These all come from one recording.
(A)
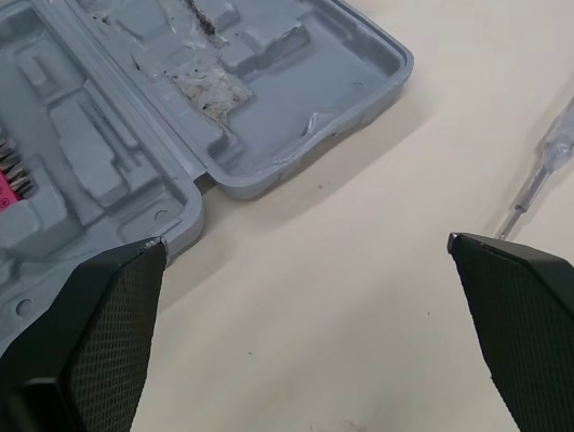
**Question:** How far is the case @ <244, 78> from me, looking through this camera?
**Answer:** Estimated at 235 millimetres.

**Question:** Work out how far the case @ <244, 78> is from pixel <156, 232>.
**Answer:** About 105 millimetres apart.

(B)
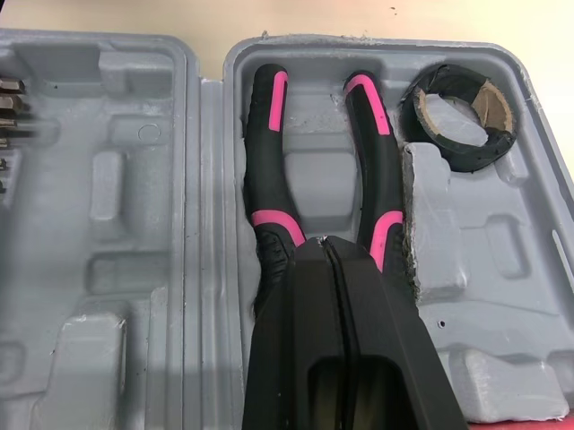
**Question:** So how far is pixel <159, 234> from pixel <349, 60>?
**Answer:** Estimated: 96 millimetres.

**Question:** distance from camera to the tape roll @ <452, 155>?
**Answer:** The camera is 130 millimetres from the tape roll @ <452, 155>.

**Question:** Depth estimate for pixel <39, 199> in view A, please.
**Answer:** Its depth is about 191 millimetres.

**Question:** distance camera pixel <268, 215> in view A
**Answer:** It's roughly 204 millimetres from the lens.

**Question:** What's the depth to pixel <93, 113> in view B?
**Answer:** Depth: 129 millimetres.

